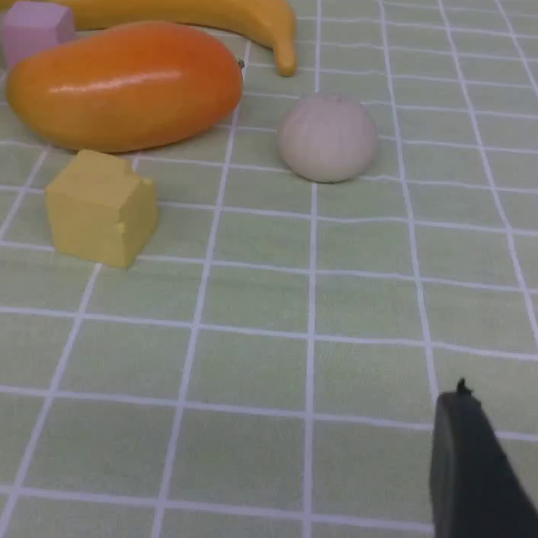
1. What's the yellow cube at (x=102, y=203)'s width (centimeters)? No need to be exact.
5 centimeters
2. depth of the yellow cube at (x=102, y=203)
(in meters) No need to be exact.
0.29 meters
